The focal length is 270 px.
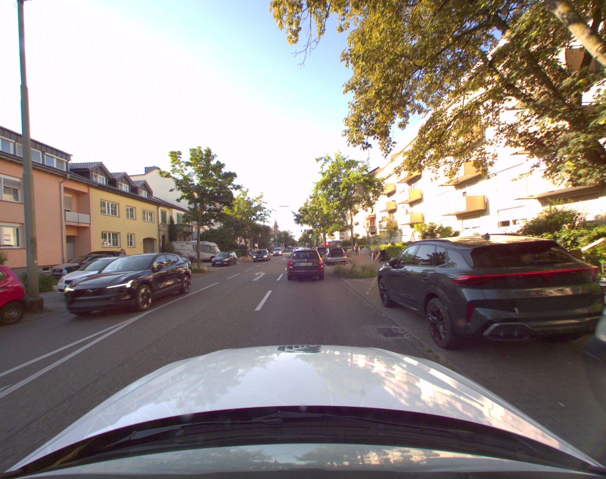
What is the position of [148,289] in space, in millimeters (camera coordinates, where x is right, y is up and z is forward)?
(-4299, -1365, 7246)

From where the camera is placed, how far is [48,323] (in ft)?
20.4

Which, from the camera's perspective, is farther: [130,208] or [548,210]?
[130,208]

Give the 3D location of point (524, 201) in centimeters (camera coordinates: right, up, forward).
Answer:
(1408, 239, 1742)

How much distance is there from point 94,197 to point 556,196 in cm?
3423

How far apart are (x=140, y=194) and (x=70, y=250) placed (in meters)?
11.9

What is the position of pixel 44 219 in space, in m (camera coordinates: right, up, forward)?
(-18.85, 1.47, 18.80)

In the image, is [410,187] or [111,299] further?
[410,187]

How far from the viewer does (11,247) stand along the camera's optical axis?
16510 mm

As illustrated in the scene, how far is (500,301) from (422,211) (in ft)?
101

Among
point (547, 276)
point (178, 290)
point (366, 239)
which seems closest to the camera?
point (547, 276)

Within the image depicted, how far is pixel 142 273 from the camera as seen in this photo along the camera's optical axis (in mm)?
7273

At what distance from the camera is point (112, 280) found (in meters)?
6.86

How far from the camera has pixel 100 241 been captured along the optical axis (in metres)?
24.1

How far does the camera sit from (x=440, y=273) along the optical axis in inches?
149

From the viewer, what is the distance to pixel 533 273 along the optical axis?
323 centimetres

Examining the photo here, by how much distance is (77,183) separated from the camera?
22116 mm

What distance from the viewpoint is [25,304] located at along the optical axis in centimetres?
650

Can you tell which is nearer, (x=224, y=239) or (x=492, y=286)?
(x=492, y=286)

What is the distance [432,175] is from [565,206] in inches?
302

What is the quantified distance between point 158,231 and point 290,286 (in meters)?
29.9

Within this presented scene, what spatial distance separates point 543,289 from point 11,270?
1055 centimetres

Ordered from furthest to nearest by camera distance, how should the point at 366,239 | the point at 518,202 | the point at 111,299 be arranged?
1. the point at 366,239
2. the point at 518,202
3. the point at 111,299
